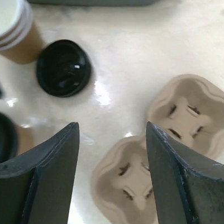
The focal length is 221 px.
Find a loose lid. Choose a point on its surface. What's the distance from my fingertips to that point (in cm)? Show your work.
Where the fingertips would meet: pixel (112, 127), depth ≈ 14.9 cm
Loose lid: pixel (63, 67), depth ≈ 35.4 cm
Ahead = object depth − fingertip depth = 35.4 − 14.9 = 20.5 cm
Right of the fingertips ≈ -7.9 cm
Down from the fingertips ≈ -7.2 cm
Distance = √(ahead² + right² + down²) = √(20.5² + (-7.9)² + (-7.2)²) = 23.1 cm
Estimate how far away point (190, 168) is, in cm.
7.3
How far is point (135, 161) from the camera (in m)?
0.311
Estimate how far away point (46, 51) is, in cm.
34.8
